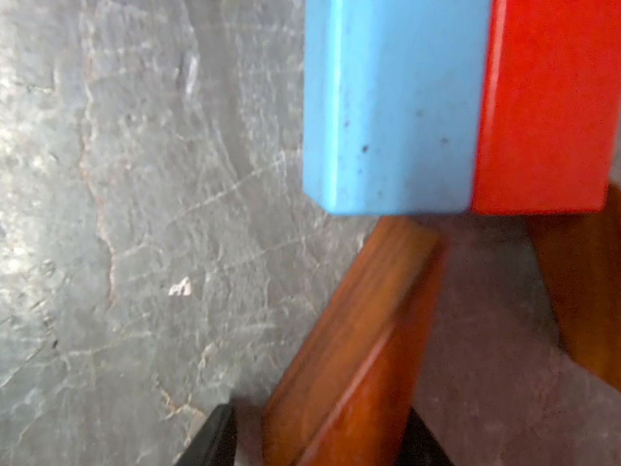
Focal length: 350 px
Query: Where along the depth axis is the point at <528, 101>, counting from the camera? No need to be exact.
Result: ~0.06 metres.
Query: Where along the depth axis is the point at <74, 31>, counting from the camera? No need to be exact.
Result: ~0.07 metres.
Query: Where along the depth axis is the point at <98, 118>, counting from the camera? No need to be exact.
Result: ~0.08 metres.
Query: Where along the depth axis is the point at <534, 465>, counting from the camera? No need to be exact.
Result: ~0.13 metres.
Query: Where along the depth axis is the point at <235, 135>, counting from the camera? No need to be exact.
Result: ~0.08 metres.
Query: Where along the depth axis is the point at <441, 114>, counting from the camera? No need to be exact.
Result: ~0.06 metres.
